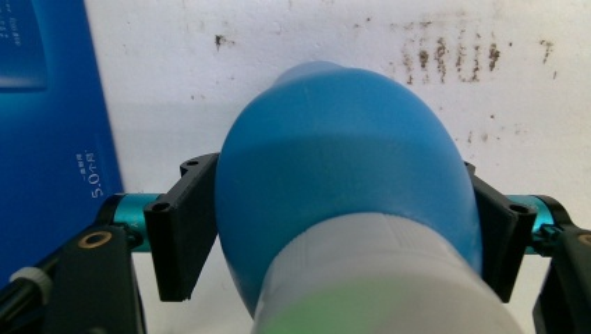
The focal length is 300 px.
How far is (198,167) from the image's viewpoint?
0.362 ft

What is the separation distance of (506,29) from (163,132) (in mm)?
244

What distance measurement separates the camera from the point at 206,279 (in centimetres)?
25.6

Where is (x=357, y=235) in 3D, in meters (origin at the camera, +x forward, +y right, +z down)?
(0.063, 0.013, 0.015)

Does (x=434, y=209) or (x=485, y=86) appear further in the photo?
(x=485, y=86)

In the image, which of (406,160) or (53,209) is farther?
(53,209)

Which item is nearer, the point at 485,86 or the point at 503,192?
the point at 485,86

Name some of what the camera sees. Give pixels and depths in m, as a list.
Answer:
- box [42,139]: 0.161 m
- blue bottle [342,181]: 0.075 m

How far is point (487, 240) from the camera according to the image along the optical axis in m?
0.088

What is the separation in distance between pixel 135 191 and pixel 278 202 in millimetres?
196

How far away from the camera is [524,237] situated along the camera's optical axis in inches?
3.14

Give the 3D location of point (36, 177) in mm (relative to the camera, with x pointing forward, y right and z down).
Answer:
(158, -136, 6)

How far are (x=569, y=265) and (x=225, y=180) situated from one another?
0.278 ft

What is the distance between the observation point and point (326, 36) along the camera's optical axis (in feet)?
0.652

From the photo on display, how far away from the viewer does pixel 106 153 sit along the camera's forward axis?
21.2cm

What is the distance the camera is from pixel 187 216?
8.6cm

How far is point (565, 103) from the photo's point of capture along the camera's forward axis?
20.7 centimetres

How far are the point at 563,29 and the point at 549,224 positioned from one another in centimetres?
18.3
